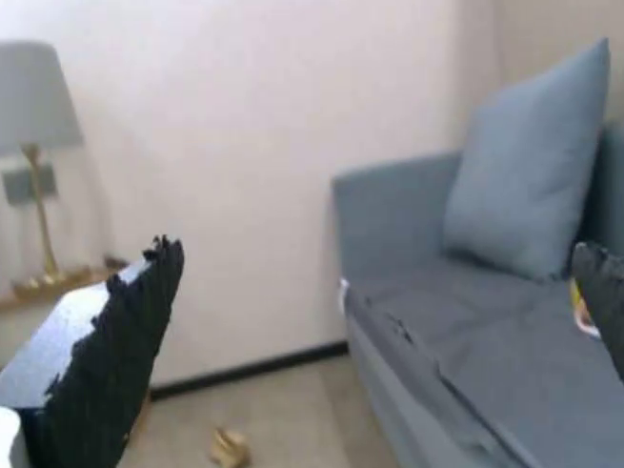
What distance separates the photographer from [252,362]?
194.4 centimetres

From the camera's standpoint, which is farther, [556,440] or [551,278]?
[551,278]

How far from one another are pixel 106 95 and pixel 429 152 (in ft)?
4.263

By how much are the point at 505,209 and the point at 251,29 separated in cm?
111.2

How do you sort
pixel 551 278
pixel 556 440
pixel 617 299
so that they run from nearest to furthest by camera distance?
pixel 617 299, pixel 556 440, pixel 551 278

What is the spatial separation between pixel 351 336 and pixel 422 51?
964 mm

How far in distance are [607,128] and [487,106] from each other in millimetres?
448

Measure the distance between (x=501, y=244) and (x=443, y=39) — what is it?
89.6 cm

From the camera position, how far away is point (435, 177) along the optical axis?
178.5 centimetres

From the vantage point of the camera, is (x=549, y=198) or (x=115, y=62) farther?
(x=115, y=62)

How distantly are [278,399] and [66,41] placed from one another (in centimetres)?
127.8

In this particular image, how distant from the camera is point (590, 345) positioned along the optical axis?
79.2 centimetres

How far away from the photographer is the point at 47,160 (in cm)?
182.7

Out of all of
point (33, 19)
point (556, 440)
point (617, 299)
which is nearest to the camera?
point (617, 299)

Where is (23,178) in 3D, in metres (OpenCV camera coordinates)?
(-1.087, -0.154, 1.816)

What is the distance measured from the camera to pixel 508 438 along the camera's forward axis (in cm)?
57.9

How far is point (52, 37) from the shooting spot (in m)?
1.796

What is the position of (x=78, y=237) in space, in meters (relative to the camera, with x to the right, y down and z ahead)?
(-0.902, 0.014, 1.850)

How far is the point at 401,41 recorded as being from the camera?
1924mm

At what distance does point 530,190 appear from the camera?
1.242 m

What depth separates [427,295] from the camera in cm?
123.2

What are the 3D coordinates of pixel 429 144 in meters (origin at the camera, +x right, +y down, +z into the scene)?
(0.504, -0.284, 1.964)
